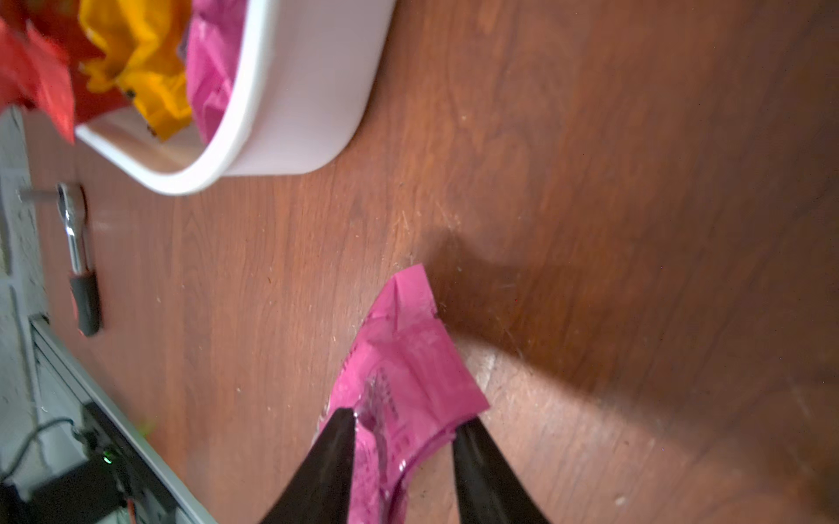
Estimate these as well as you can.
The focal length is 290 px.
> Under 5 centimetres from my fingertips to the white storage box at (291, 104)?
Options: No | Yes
No
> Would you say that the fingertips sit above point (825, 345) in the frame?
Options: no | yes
no
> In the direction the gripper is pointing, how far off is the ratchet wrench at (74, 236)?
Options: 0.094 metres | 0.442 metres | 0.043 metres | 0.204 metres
0.204 metres
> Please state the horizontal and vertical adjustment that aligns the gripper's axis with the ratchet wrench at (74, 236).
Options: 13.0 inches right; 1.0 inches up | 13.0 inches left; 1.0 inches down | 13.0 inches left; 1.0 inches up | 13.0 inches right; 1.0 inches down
13.0 inches left; 1.0 inches down
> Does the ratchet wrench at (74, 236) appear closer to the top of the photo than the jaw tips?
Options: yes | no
yes
